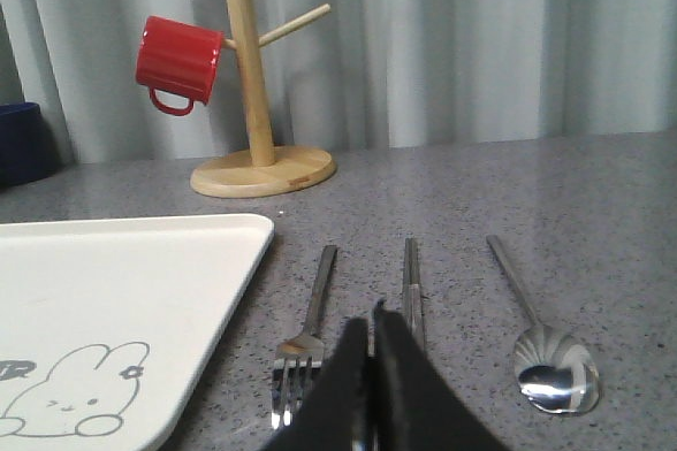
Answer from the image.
From the fingertips, the distance to the fork at (297, 361) comes to 157 mm.
The forward offset of the tray at (116, 306) from the gripper's fingertips along the tool axis is 209 mm.
Seen from the wrist camera, the spoon handle at (523, 296) is offset from the fingertips by 88 mm to the right.
